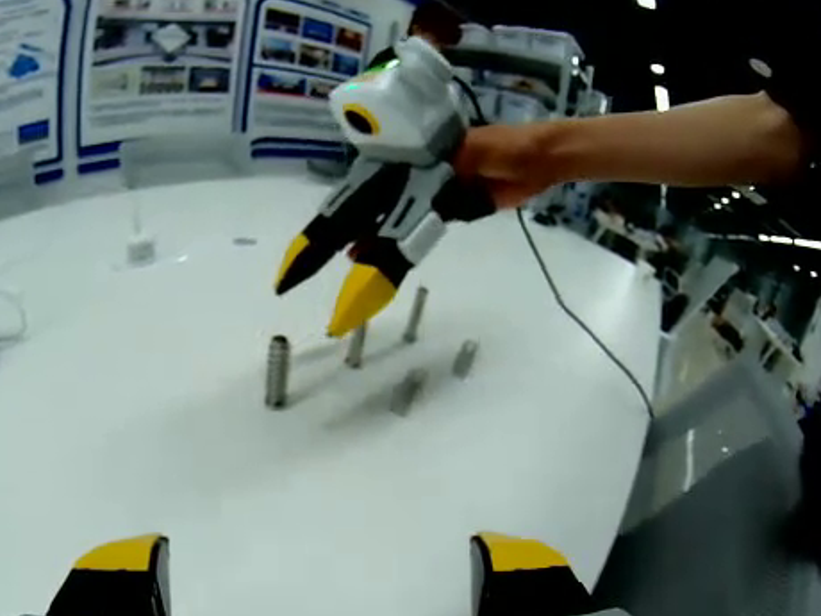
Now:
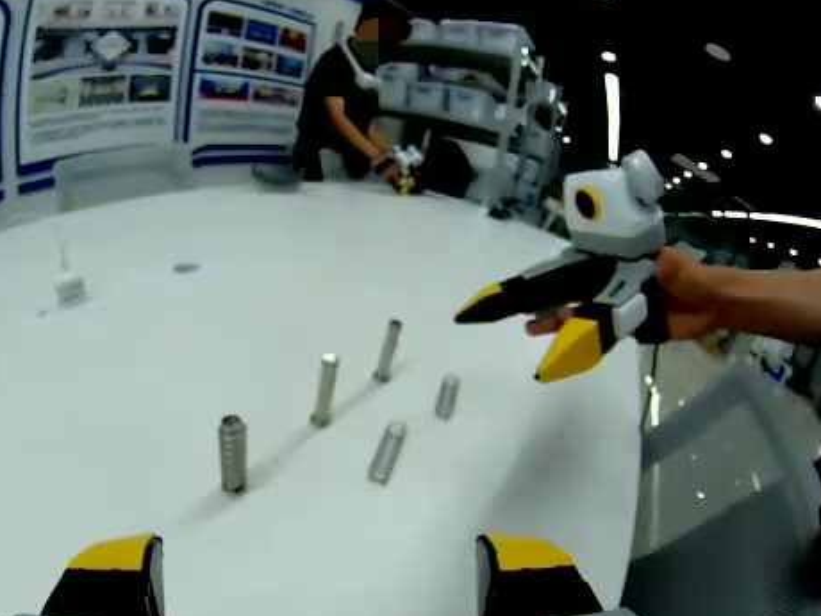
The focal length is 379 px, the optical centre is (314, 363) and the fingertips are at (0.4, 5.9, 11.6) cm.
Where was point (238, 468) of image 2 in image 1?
[281, 385]
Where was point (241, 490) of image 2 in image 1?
[281, 405]
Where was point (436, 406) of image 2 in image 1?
[455, 366]
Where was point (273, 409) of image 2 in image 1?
[314, 352]
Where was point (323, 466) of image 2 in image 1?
[352, 397]
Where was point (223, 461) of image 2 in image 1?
[269, 375]
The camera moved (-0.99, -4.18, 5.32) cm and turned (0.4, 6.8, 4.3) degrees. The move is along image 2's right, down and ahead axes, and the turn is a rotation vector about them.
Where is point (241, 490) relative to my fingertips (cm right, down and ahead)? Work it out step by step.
Same point in image 1: (281, 405)
Lens distortion: too large to triangulate
Estimated depth ≈ 22.3 cm
Right of the camera ≈ -4.5 cm
Down from the camera ≈ 7.9 cm
Offset = (right, down, depth) - fingertips = (-4.5, 7.9, 22.3) - (0.4, 5.9, 11.6) = (-4.9, 2.0, 10.7) cm
Between the fingers? no
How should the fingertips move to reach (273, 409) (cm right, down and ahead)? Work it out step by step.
Same point in image 1: (314, 352)
Lens distortion: small
Without the rotation = (314, 352) rotated by (-0.4, -6.8, -4.3) degrees = (268, 356)
Shift in y = 356 - 409 = -53 px
Pixels from centre = 356 - 363 = -7 px
Depth = (focal length * move down - pixels from centre * move ahead) / shift = (379 * (-4.18) - (-7) * 5.32) / (-53) = (-1584.22 - (-37.24)) / (-53) = -1546.98 / (-53) = 29.2 cm
Right of the camera = (x - centre x) * depth / focal length = (273 - 314) * 29.2 / 379 = -3.2 cm
Down from the camera = (y - centre y) * depth / focal length = (409 - 363) * 29.2 / 379 = 3.5 cm
Offset = (right, down, depth) - fingertips = (-3.2, 3.5, 29.2) - (0.4, 5.9, 11.6) = (-3.6, -2.4, 17.6) cm
Between the fingers? no
